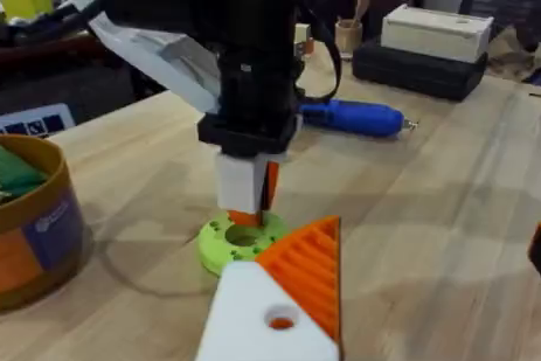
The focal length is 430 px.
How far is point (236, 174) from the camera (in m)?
0.350
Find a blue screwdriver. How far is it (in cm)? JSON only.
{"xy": [366, 118], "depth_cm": 61.9}
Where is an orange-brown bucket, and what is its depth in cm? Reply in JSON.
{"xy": [23, 235], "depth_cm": 32.0}
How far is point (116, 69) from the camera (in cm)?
333.1
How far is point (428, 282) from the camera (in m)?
0.400
